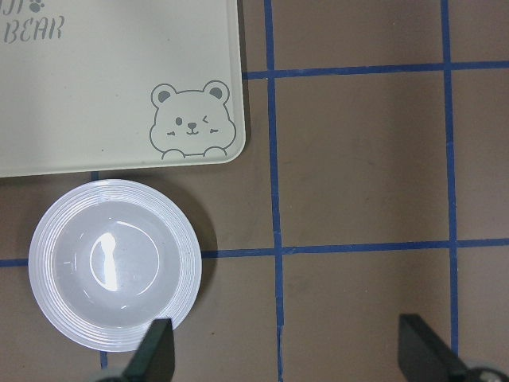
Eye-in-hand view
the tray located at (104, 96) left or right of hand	left
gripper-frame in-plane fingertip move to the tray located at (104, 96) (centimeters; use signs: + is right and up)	-22, 15
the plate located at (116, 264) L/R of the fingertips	left
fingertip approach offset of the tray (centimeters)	35
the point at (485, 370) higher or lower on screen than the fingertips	lower
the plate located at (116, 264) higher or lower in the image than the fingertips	higher
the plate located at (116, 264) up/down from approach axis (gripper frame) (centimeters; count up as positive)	-7
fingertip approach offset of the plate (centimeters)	33
